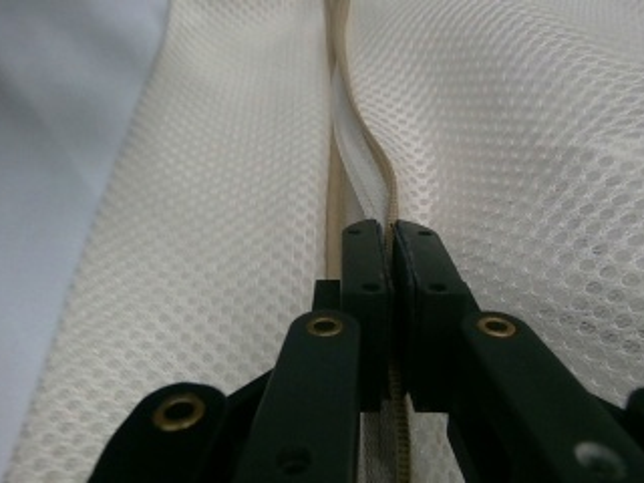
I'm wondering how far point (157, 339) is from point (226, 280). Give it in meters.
about 0.025 meters
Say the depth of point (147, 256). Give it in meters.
about 0.146 meters
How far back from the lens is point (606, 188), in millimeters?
about 106 millimeters
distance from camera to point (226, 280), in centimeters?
about 13.6 centimeters
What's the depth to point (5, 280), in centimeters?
about 14.7 centimeters
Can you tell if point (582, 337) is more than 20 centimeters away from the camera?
no
